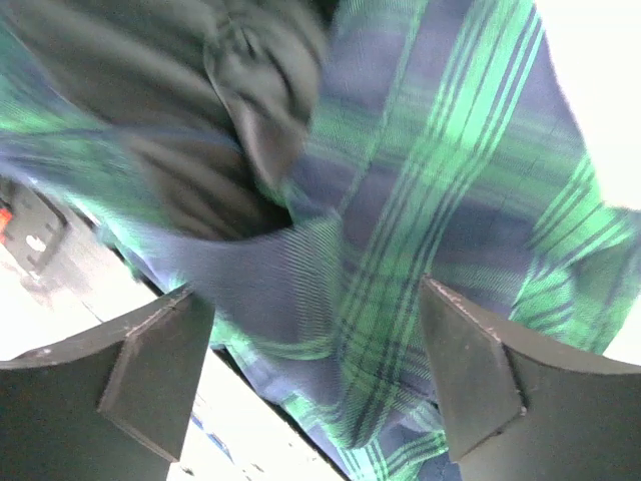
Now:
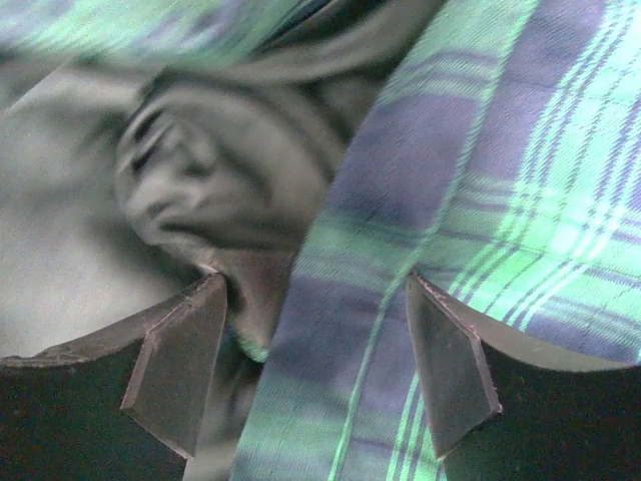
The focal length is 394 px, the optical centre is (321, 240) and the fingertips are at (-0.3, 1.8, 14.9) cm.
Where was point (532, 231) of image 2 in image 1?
[449, 131]
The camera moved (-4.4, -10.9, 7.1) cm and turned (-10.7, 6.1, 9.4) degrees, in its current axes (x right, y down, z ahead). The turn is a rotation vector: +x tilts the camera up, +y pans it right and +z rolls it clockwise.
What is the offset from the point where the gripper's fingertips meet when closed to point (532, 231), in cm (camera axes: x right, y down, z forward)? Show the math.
In image 1: (449, 131)
Lens distortion: small
With the camera's turn undone = (449, 131) rotated by (10.7, -6.1, -9.4) degrees = (386, 33)
Shift in y = 33 − 231 = -198 px
Pixels from centre = 33 − 240 = -207 px
Depth = (focal length × move down − pixels from centre × move ahead) ÷ shift = (394 × (-10.9) − (-207) × 7.1) ÷ (-198) = (-4294.6 − (-1469.7)) ÷ (-198) = -2824.9 ÷ (-198) = 14.3 cm
Right of the camera = (x − centre x) × depth ÷ focal length = (532 − 321) × 14.3 ÷ 394 = 7.7 cm
Down from the camera = (y − centre y) × depth ÷ focal length = (231 − 240) × 14.3 ÷ 394 = -0.3 cm
Offset = (right, down, depth) − fingertips = (7.7, -0.3, 14.3) − (-0.3, 1.8, 14.9) = (8.0, -2.1, -0.6) cm
Between the fingers? no
